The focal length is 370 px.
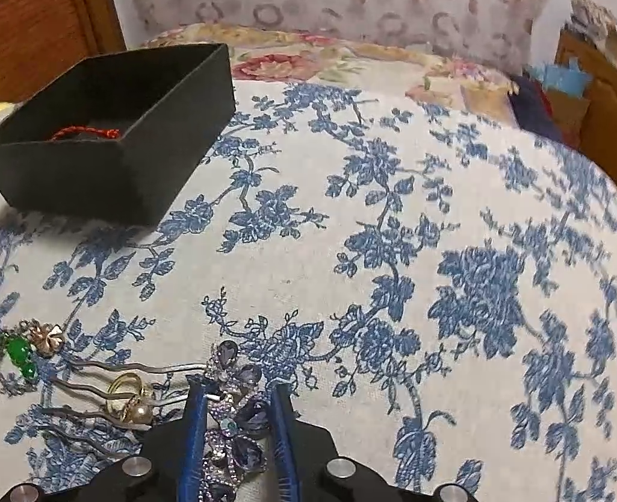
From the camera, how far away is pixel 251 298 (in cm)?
15.5

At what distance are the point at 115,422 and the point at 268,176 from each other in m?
0.150

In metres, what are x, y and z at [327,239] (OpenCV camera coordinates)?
(0.009, -0.006, 0.178)

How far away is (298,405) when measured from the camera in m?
0.126

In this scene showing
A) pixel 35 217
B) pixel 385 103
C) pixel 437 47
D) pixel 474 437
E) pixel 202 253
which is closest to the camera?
pixel 474 437

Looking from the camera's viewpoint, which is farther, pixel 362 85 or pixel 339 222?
pixel 362 85

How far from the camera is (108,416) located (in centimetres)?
11.6

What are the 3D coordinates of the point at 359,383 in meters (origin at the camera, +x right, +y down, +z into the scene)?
(0.020, 0.048, 0.132)

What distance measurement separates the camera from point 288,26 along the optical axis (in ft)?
5.892

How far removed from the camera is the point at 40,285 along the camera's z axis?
0.156 m

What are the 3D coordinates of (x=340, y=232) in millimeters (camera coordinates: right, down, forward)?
(16, -9, 182)

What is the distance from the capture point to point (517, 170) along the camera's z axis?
0.232 metres

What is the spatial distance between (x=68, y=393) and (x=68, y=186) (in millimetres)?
109

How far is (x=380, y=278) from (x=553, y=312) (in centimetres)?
9.5

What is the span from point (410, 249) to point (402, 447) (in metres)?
0.093

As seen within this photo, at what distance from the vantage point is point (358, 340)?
0.144 m

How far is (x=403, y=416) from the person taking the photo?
12.4cm

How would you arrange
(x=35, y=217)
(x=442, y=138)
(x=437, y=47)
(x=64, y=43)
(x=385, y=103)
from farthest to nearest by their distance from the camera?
(x=437, y=47)
(x=64, y=43)
(x=385, y=103)
(x=442, y=138)
(x=35, y=217)

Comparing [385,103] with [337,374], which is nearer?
[337,374]

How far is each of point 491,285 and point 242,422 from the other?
130 millimetres

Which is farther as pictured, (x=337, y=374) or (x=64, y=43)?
(x=64, y=43)

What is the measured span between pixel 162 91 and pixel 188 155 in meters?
0.087

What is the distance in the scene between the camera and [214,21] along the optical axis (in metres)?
1.803
